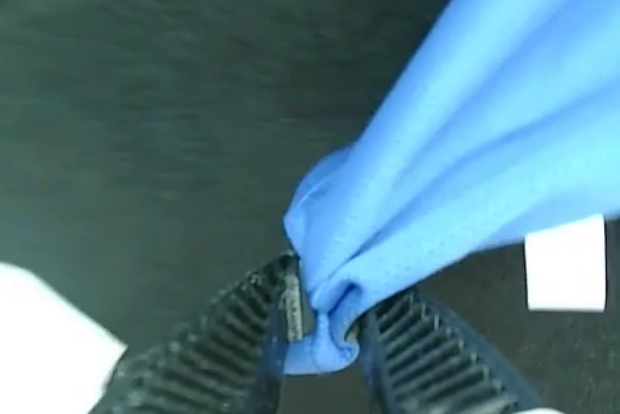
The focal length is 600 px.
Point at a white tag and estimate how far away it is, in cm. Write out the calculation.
Location: (565, 264)
Endpoints: (526, 266), (606, 263)
Span in the image = sqrt((606 - 526)**2 + (266 - 263)**2) = 80 px
Actual span ~ 2.2 cm
Depth = focal length * actual span / span in the image = 600 * 2.2 / 80 = 16.5 cm
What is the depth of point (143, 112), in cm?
15.4
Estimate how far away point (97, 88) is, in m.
0.15
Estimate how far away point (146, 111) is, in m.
0.15
